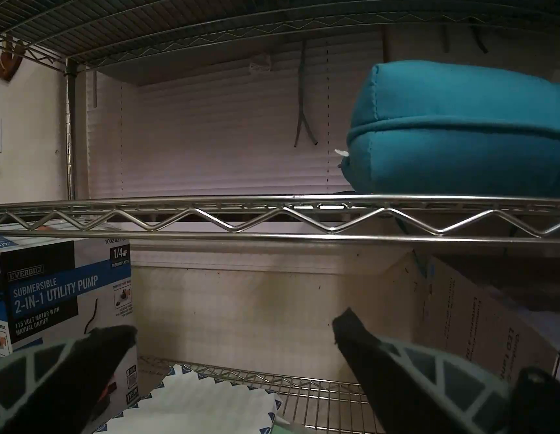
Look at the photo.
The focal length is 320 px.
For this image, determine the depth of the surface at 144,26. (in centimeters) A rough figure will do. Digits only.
59
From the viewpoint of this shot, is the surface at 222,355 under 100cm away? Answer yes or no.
yes
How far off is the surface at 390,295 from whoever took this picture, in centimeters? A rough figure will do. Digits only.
70
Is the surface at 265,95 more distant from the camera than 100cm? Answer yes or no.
no
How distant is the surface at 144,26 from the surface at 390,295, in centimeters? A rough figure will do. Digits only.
76
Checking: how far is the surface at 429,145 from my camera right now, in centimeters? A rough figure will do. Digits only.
19
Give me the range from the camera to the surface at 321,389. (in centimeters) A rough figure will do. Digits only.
68
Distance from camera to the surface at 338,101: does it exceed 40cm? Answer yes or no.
yes
